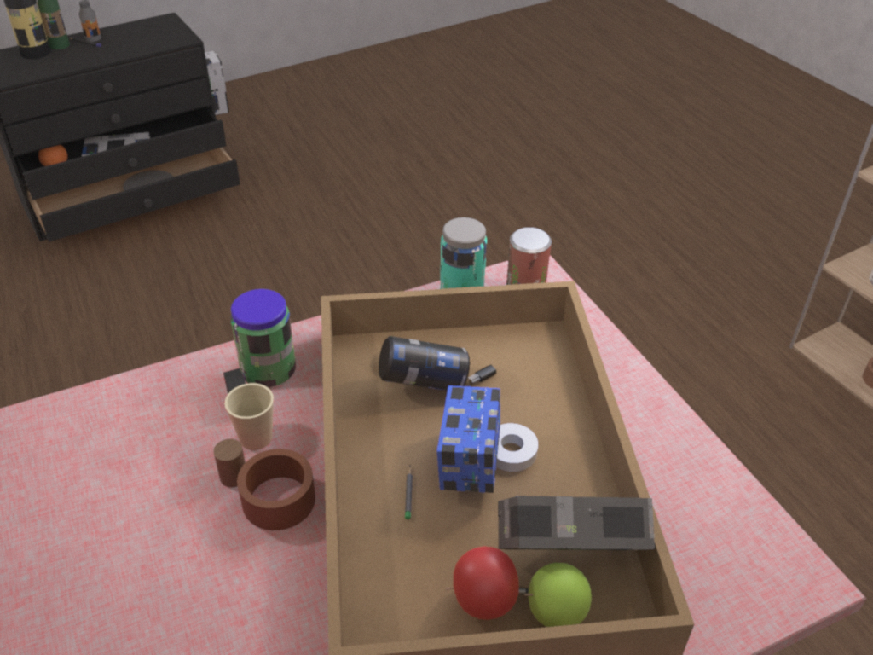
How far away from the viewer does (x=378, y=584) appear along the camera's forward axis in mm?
1109

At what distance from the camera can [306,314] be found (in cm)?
270.4

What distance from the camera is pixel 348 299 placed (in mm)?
1397

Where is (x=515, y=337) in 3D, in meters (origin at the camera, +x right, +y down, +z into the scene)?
(0.126, 0.016, 1.444)

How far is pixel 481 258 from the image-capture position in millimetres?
1433

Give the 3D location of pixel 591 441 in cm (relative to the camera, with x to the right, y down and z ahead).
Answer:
(21.9, 16.1, 128.4)

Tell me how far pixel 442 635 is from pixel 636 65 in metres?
3.370

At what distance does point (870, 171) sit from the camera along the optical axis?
87.67 inches

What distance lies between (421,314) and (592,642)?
60.2 cm

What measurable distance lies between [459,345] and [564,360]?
167mm

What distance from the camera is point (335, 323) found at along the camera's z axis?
1.426 metres

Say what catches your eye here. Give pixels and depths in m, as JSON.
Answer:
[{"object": "jar", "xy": [463, 254], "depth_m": 1.412}, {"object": "plug", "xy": [482, 374], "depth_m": 1.363}]

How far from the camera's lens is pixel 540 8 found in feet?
14.384

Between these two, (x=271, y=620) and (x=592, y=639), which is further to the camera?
(x=271, y=620)

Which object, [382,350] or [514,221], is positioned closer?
[382,350]

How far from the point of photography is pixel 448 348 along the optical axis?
1319 mm

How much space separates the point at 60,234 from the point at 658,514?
86.64 inches

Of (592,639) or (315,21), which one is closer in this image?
(592,639)
